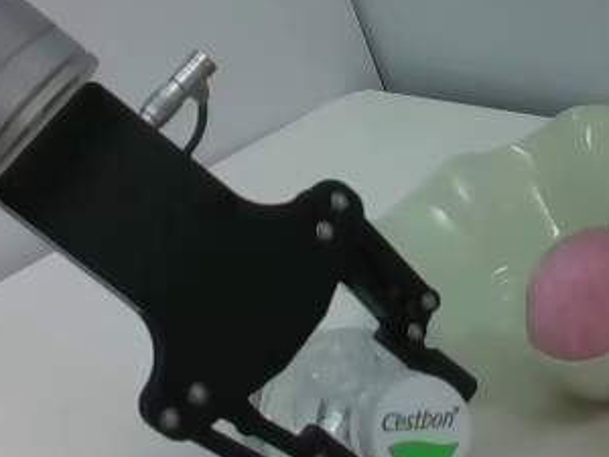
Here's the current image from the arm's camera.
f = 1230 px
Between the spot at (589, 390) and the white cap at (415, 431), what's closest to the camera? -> The white cap at (415, 431).
